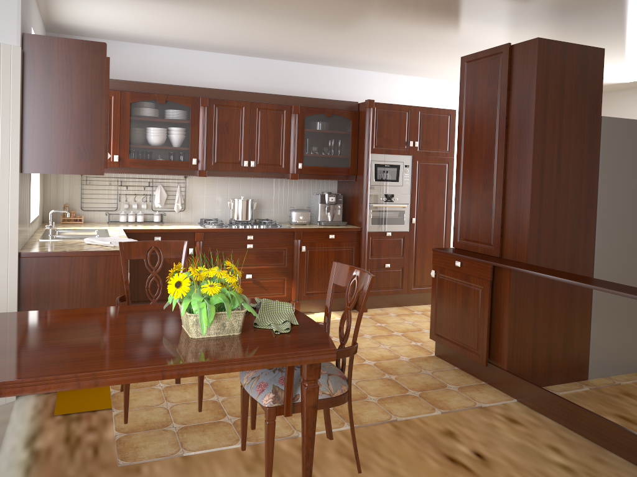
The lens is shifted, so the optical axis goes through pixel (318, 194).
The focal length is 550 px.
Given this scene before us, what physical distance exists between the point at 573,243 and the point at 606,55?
7.24ft

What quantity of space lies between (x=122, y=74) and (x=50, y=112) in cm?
195

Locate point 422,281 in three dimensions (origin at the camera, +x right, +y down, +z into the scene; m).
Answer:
(1.06, 0.89, 5.62)

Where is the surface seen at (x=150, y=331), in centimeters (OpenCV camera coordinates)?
(-56, 46, 185)

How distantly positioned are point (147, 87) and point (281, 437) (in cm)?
311

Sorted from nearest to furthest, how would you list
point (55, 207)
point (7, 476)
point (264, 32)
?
point (7, 476) → point (264, 32) → point (55, 207)

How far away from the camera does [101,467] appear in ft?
7.86

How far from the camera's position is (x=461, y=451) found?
2.65 metres

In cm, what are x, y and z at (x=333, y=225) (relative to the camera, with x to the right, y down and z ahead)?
(14, 30, 534)

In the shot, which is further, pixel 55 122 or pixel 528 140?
pixel 528 140

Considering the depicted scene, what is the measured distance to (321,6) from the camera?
3.72 meters

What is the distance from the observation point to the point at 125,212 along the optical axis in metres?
5.02

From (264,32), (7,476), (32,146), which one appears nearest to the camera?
(7,476)

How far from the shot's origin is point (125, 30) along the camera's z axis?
453 cm

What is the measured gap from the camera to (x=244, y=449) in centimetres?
218

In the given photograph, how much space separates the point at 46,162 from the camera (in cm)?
313

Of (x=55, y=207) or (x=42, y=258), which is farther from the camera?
(x=55, y=207)

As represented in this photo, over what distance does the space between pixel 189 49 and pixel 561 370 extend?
4.08 meters

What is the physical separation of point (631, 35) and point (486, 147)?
157 cm

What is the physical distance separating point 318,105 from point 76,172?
8.46 feet

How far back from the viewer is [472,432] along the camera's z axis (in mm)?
2853

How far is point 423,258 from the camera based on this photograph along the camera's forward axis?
560 centimetres

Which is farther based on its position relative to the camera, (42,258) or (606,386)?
(606,386)
